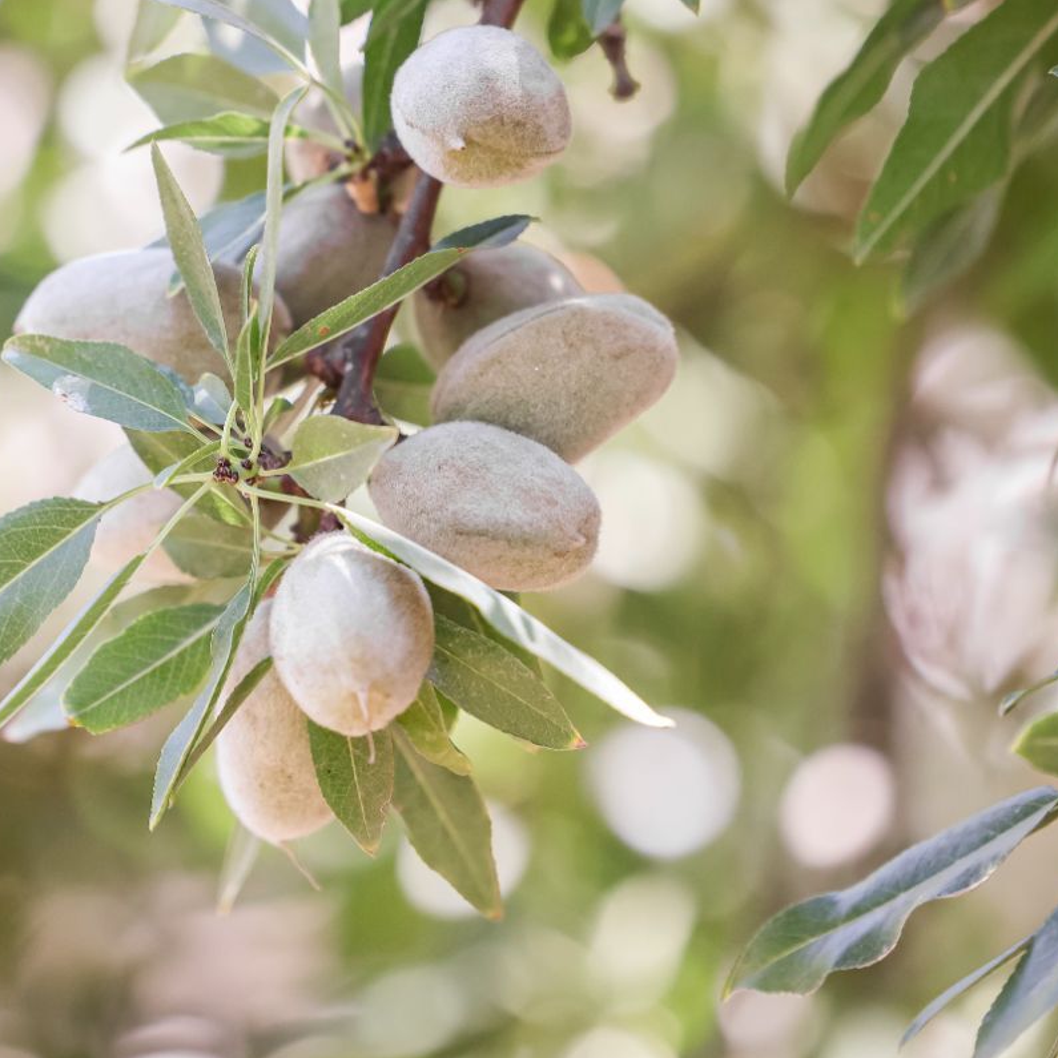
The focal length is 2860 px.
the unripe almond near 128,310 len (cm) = 3.9
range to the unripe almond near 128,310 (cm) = 44.0
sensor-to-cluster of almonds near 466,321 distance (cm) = 45.5
